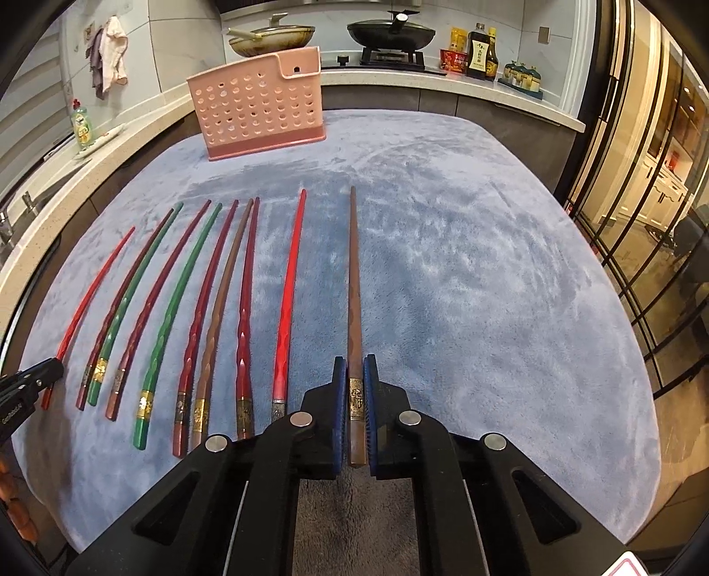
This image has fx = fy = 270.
The pink basket @ (257, 107) is at a depth of 28.4 centimetres.
Between the point at (550, 170) and the brown chopstick @ (355, 284), the one lying at greater depth is the point at (550, 170).
Relative to the camera, the point at (446, 81) sits at a depth of 57.5 centimetres.
